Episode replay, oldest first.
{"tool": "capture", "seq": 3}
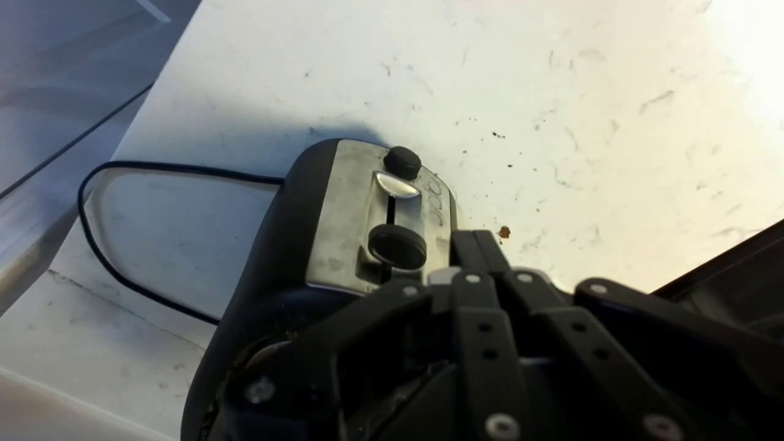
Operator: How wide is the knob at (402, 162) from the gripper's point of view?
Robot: Just about 28 mm.
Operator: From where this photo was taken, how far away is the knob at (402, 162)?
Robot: I'd estimate 335 mm.
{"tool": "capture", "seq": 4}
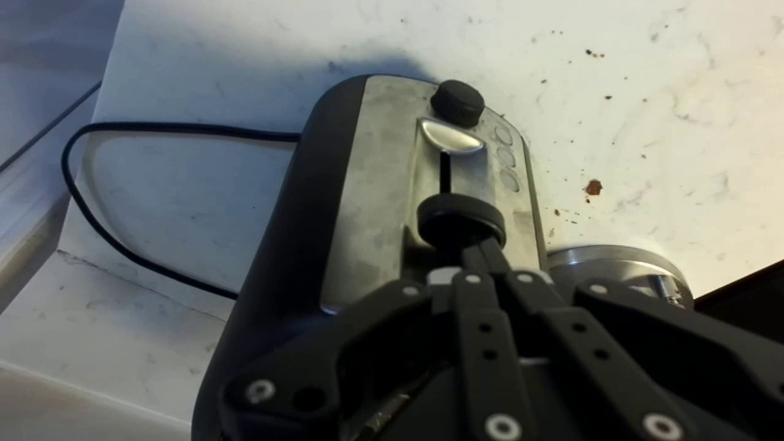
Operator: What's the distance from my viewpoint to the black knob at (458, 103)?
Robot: The depth is 234 mm.
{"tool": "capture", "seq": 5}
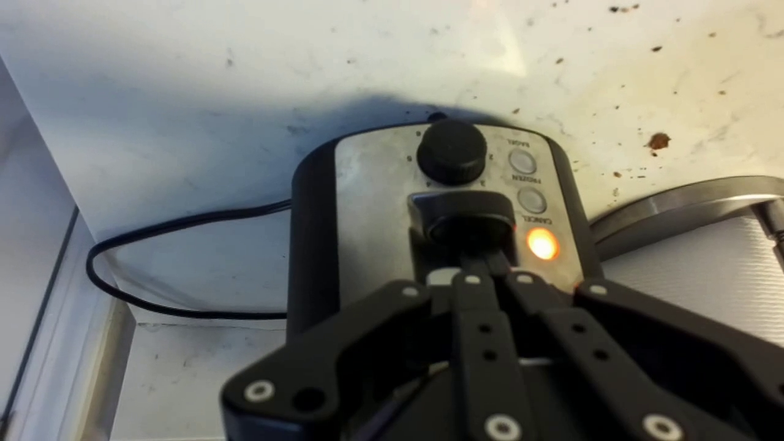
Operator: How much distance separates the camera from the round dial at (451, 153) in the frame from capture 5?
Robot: About 181 mm from the camera.
